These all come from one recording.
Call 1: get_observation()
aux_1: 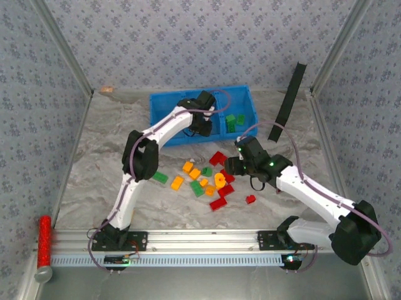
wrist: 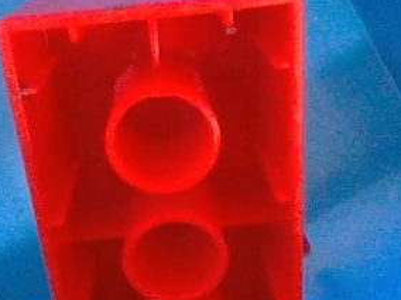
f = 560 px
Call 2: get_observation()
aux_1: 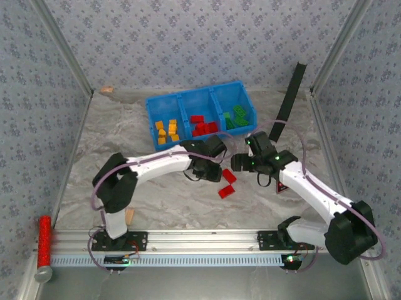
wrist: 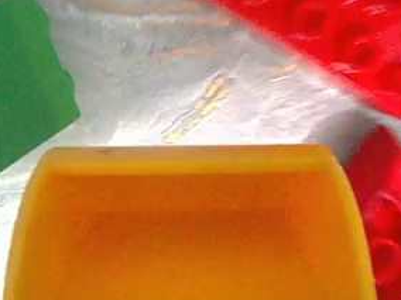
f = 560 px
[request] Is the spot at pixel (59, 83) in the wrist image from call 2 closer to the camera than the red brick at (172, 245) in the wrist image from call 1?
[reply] no
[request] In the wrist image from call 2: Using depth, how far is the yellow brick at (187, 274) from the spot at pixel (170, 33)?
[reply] 8.4 cm
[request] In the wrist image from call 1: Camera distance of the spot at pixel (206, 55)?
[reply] 6.9 cm
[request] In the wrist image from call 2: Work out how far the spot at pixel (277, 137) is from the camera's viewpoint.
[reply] 15.8 cm
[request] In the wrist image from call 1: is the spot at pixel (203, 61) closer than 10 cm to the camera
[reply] yes
